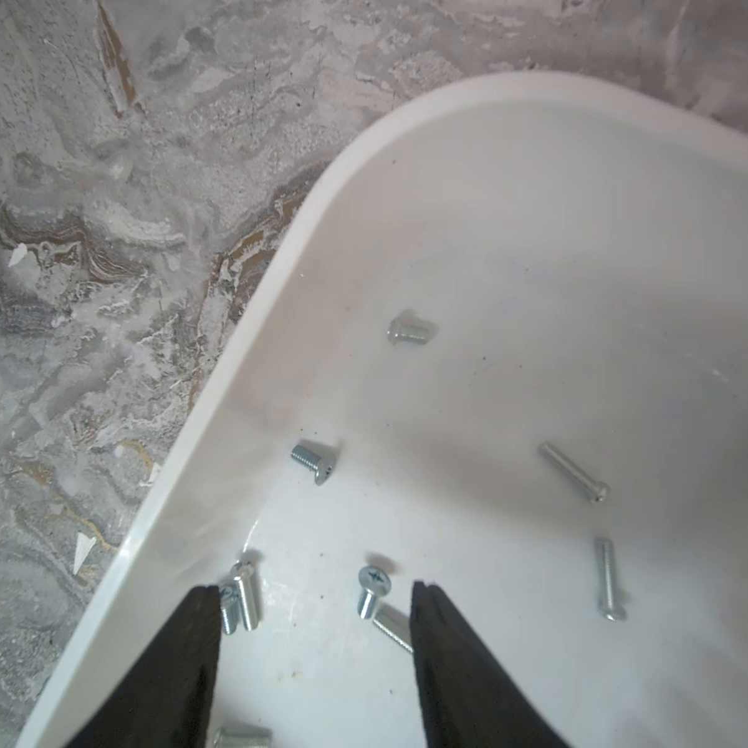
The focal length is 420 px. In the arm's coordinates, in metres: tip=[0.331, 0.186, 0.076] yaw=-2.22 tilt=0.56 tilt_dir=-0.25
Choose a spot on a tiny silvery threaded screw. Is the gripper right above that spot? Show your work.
Tiny silvery threaded screw: pixel (606, 559)
Spot straight below the gripper: (362, 520)
Gap right in the picture ≈ 0.082 m
Gap up in the picture ≈ -0.007 m
Picture right, in the arm's axes = (cos(yaw), sin(yaw)) = (cos(-2.22), sin(-2.22)) = (-0.605, -0.797)
Picture up, in the arm's axes = (-sin(yaw), cos(yaw)) = (0.797, -0.605)
Move = gap right · picture right + gap up · picture up = 0.082 · (-0.605, -0.797) + (-0.007) · (0.797, -0.605) = (-0.055, -0.061) m
Goal = tip + move = (0.331, 0.186) + (-0.055, -0.061) = (0.276, 0.125) m
Distance to move = √((-0.055)² + (-0.061)²) = 0.082 m
Lined up (within 0.02 m)? 0.082 ≥ 0.02, so no
